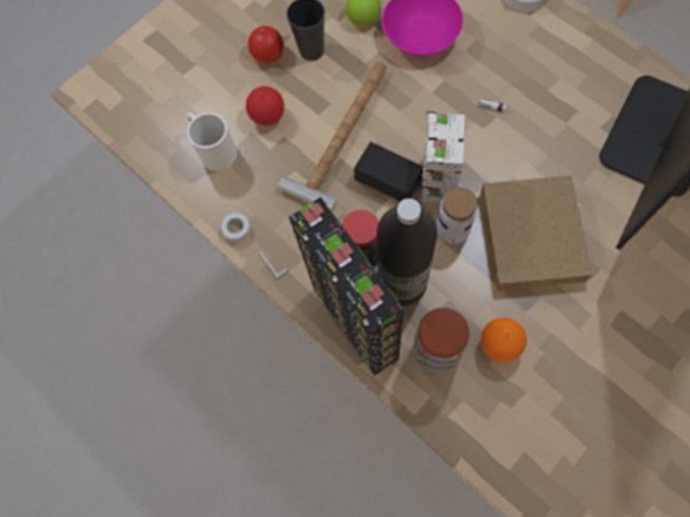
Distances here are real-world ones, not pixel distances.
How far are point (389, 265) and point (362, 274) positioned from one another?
14.5 cm

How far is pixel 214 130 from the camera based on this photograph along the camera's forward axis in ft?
4.061

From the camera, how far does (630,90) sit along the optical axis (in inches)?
49.16

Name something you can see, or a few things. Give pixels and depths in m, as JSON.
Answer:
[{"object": "hammer", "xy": [335, 144], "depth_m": 1.219}, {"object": "cup", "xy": [306, 17], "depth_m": 1.277}, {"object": "box", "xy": [442, 156], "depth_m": 1.055}]

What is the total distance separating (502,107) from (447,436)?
0.624 m

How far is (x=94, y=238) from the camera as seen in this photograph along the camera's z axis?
218.7 cm

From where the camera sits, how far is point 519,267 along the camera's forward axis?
3.617 ft

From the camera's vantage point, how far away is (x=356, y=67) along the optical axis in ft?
4.285

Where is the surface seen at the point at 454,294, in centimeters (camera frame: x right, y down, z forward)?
(19.4, 6.3, 113.2)

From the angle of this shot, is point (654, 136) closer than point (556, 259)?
No

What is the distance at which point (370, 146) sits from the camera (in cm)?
118.9

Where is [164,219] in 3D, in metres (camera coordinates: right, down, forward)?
(-0.608, -0.133, 2.197)

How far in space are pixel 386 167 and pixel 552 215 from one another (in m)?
0.304

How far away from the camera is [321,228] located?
2.774 ft

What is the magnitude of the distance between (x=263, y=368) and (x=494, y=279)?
3.457 feet

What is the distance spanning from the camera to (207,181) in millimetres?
1237

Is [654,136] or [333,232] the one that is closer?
[333,232]
